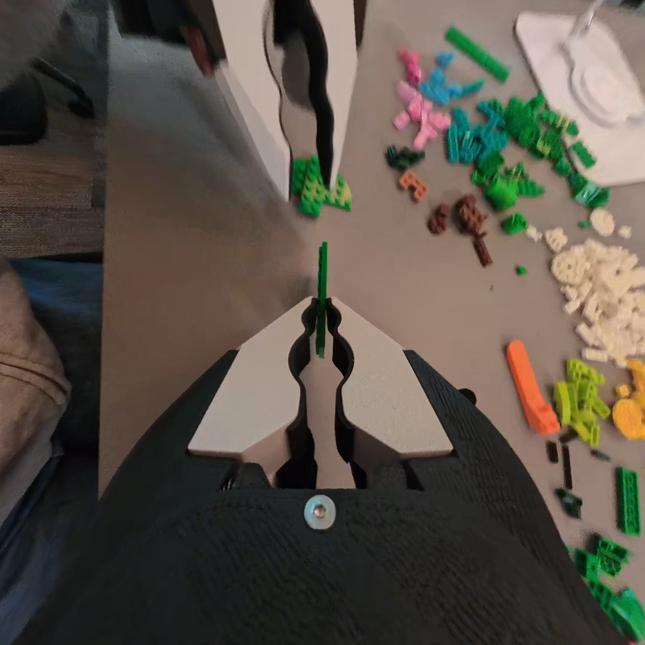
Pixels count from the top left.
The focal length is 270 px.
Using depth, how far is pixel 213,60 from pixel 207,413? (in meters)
About 0.142 m
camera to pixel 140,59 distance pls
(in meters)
About 0.200 m
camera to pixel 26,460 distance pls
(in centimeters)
About 20.4 cm
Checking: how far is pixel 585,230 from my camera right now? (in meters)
About 0.278 m
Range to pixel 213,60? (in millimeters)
About 116 mm
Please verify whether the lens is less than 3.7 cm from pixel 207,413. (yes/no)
No
